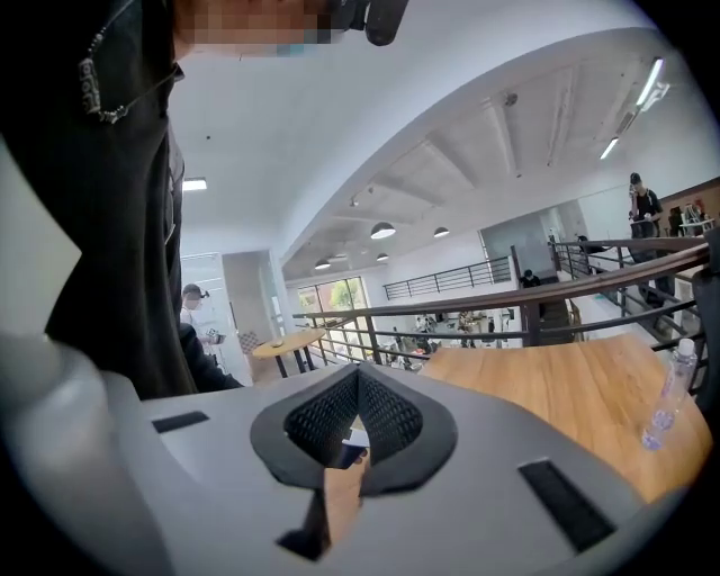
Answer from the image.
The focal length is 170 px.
Query: Report the depth value at point (288, 326). Give it in metres. Round it. Return JSON.
Result: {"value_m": 3.0}
Query: Report the depth value at point (458, 273). Give it in metres. Round it. Return JSON.
Result: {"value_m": 6.1}
Query: Report the depth value at point (498, 197). Give it in metres. Round it. Return JSON.
Result: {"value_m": 4.4}
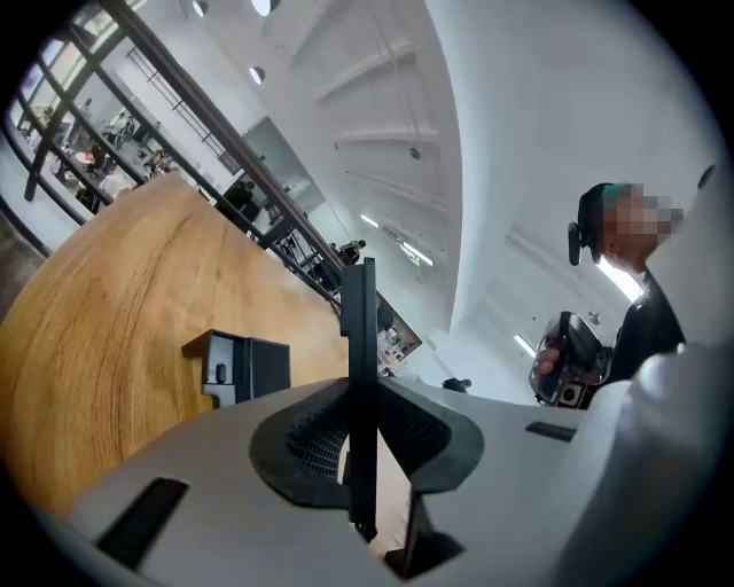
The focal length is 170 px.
Query: Report the depth value at point (403, 178). Give it in metres. Round it. Return JSON.
Result: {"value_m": 3.6}
Query: Report the depth value at point (434, 321). Give it in metres. Round it. Return JSON.
Result: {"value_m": 4.9}
Query: Report the depth value at point (428, 224). Give it in metres. Round it. Return JSON.
Result: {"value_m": 4.0}
